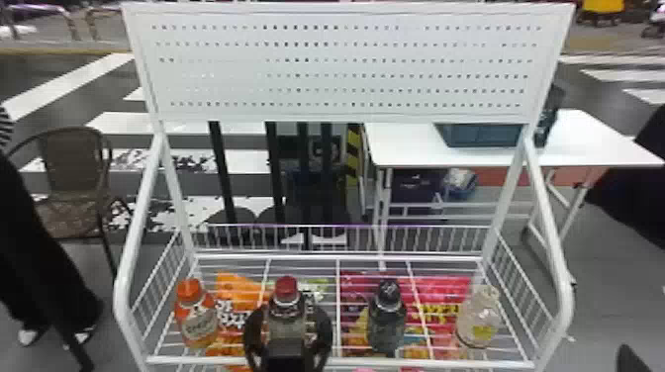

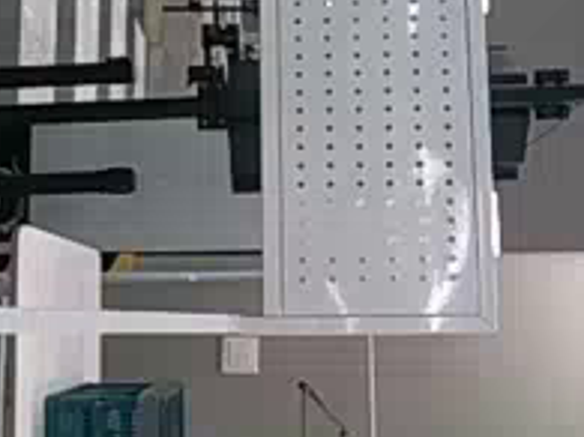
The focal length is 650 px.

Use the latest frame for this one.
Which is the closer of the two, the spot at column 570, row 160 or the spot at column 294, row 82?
The spot at column 294, row 82
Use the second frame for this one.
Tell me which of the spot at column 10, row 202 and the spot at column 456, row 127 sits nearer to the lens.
The spot at column 456, row 127
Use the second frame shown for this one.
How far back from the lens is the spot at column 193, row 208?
Approximately 7.5 ft
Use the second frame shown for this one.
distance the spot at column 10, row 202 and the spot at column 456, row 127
Approximately 6.6 ft
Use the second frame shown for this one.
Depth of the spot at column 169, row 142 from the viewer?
Approximately 7.6 ft
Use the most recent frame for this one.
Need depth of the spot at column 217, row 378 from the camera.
Approximately 7.1 ft
